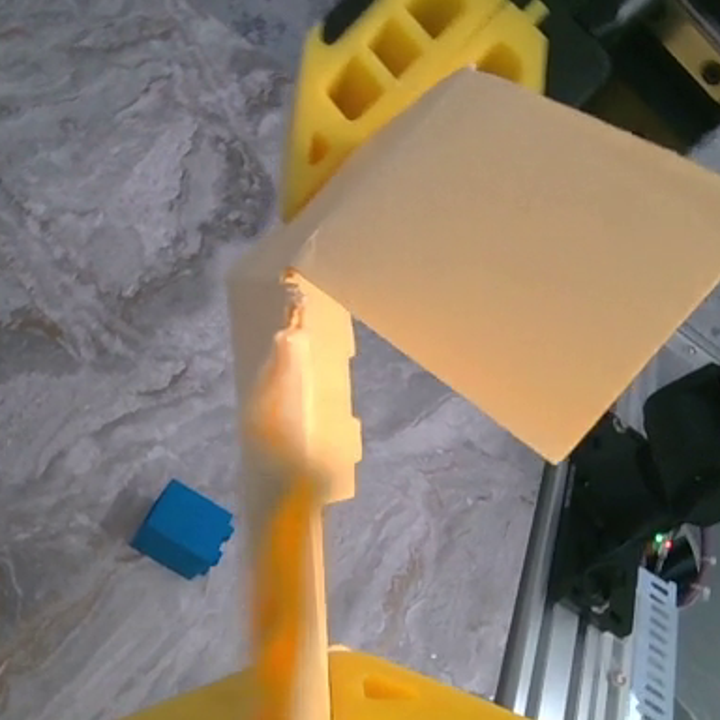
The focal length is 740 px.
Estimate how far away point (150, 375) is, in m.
0.452
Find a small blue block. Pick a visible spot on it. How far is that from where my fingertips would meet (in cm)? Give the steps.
Where the fingertips would meet: pixel (321, 694), depth ≈ 9.3 cm
Small blue block: pixel (182, 533), depth ≈ 37.7 cm
Ahead = object depth - fingertip depth = 37.7 - 9.3 = 28.4 cm
Right of the fingertips ≈ -6.7 cm
Down from the fingertips ≈ 2.4 cm
Total distance = √(ahead² + right² + down²) = √(28.4² + (-6.7)² + 2.4²) = 29.3 cm
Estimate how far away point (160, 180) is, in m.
0.537
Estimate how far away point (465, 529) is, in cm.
50.8
